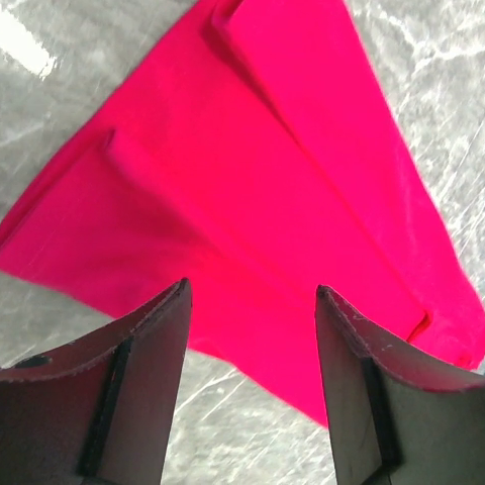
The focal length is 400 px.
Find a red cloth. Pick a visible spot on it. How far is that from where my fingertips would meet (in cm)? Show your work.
Where the fingertips would meet: pixel (252, 292), depth ≈ 14.9 cm
Red cloth: pixel (246, 167), depth ≈ 27.3 cm
Ahead = object depth - fingertip depth = 27.3 - 14.9 = 12.4 cm
Right of the fingertips ≈ -0.9 cm
Down from the fingertips ≈ -7.1 cm
Total distance = √(ahead² + right² + down²) = √(12.4² + (-0.9)² + (-7.1)²) = 14.3 cm
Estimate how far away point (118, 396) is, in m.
0.080
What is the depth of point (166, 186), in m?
0.244
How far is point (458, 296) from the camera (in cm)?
51.3
